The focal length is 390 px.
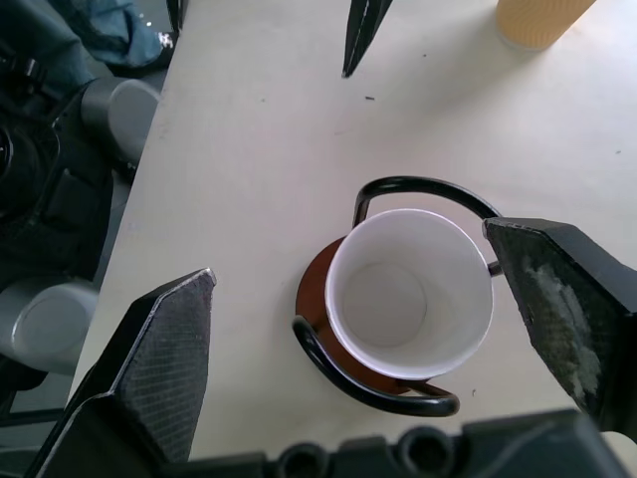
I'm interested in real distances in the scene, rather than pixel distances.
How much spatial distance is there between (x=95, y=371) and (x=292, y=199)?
0.719ft

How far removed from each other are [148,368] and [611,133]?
36.6 centimetres

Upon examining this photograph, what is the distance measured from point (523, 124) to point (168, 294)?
1.019ft

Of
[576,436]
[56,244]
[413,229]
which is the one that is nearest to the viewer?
[576,436]

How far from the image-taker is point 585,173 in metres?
0.292

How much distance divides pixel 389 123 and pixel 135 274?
21.0cm

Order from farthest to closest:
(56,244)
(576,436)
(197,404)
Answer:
(56,244), (197,404), (576,436)

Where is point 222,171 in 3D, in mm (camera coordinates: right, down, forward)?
(-65, -47, 279)

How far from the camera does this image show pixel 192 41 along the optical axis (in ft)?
1.015

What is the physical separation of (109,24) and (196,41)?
77.1 cm

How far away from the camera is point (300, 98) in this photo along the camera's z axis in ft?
0.981

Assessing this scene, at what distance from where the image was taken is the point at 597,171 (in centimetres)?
29.3

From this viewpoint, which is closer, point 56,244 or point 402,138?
point 402,138

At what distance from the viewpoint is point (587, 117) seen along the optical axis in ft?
1.004

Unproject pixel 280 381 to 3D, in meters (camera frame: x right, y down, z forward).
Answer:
(-0.020, 0.086, 0.234)

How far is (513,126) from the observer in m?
0.301

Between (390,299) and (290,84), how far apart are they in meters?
0.180

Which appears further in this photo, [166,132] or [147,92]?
[147,92]

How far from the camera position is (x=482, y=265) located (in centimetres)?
17.2

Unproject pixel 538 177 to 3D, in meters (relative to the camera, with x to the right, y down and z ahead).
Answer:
(0.168, -0.045, 0.290)

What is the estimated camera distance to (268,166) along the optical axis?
11.10 inches

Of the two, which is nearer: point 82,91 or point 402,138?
point 402,138

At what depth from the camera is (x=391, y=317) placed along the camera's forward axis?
0.799ft
